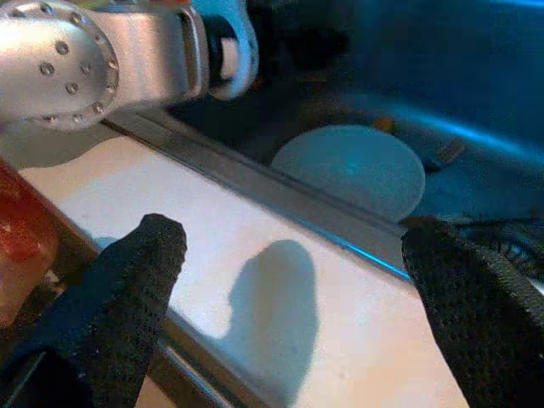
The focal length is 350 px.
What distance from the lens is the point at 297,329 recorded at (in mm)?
142

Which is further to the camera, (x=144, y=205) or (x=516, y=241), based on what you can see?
(x=516, y=241)

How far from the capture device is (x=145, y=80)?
0.174 metres

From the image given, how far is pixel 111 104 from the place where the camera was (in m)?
0.166

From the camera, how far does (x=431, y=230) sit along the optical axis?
9.1cm

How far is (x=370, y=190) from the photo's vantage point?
0.361 meters

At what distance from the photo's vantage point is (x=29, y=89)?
0.144m

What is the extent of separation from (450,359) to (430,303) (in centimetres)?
1.4

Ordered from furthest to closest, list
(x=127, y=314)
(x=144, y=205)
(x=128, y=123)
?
(x=128, y=123)
(x=144, y=205)
(x=127, y=314)

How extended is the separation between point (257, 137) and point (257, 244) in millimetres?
308

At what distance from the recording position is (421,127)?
0.476 meters

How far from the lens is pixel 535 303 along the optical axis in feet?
0.205

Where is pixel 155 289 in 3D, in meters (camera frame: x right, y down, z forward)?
(-0.026, 0.021, 0.080)

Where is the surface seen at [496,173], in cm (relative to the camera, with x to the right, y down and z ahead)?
(28.3, -3.2, 41.9)

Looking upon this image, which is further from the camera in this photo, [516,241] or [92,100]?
[516,241]

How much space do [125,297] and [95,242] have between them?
0.457 feet

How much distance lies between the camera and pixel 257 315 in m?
0.148

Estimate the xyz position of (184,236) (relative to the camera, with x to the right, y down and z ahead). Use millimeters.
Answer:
(-25, 11, 101)

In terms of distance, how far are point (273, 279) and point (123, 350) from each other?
9.8 cm

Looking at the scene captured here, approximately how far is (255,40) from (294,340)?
17.1 centimetres

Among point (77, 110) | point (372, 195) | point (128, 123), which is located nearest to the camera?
point (77, 110)

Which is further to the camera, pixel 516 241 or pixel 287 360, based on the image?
pixel 516 241

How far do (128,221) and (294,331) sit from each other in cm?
11.3
